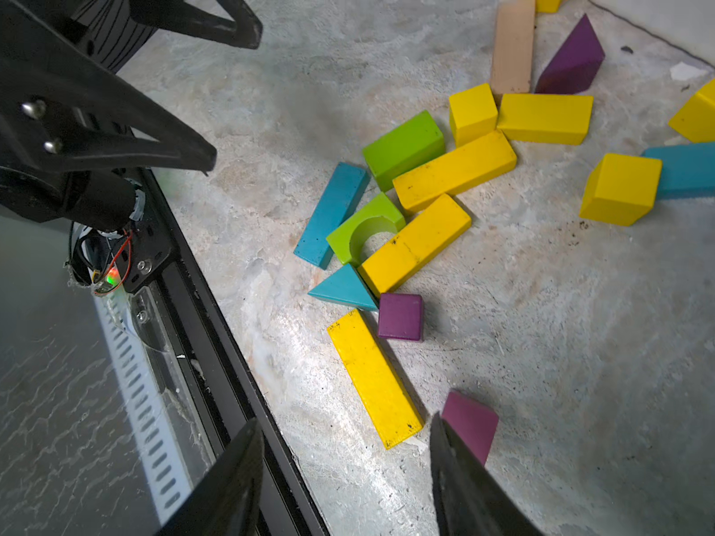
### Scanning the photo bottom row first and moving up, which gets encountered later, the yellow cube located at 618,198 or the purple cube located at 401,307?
The yellow cube.

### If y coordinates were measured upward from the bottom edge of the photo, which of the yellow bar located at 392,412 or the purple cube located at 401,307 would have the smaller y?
The yellow bar.

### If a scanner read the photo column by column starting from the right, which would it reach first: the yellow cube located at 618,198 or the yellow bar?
The yellow cube.

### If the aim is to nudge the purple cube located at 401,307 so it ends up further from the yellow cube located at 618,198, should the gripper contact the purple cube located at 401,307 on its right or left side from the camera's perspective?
Right.

